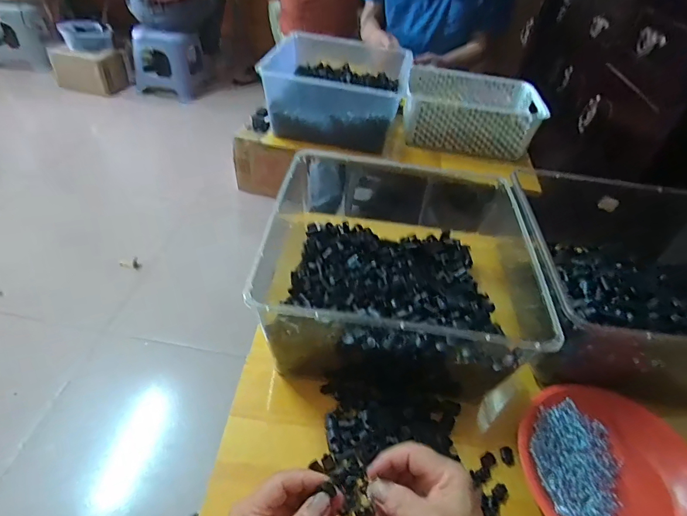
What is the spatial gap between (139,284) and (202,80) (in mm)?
1688

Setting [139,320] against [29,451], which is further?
[139,320]

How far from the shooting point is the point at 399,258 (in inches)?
23.22

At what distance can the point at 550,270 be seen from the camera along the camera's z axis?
1.505 feet

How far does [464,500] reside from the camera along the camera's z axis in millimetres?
307

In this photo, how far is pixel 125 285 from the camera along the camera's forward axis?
4.120 feet

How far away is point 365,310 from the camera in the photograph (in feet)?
1.602

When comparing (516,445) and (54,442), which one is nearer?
(516,445)

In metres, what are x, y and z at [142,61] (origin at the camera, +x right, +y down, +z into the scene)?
(-1.090, -1.060, 2.230)

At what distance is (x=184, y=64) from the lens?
2.244m

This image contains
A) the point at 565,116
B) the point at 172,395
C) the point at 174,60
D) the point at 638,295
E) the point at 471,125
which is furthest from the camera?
the point at 174,60

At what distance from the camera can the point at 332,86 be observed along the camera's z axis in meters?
0.878

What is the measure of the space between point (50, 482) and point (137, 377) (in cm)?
29.9

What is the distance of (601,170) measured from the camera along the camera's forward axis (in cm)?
100.8

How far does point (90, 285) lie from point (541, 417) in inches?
49.68

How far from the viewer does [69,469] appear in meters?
0.948

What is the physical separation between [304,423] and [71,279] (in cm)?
113.5

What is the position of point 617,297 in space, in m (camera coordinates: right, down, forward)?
(0.340, 0.049, 0.514)

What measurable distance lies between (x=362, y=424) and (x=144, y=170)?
2572 mm

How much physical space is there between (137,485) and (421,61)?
137.1 centimetres

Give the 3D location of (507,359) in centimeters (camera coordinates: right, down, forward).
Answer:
(16.7, 10.3, 42.2)

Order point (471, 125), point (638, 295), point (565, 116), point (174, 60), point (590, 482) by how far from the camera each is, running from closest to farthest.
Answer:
point (590, 482) → point (638, 295) → point (471, 125) → point (565, 116) → point (174, 60)

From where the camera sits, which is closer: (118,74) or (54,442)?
(54,442)
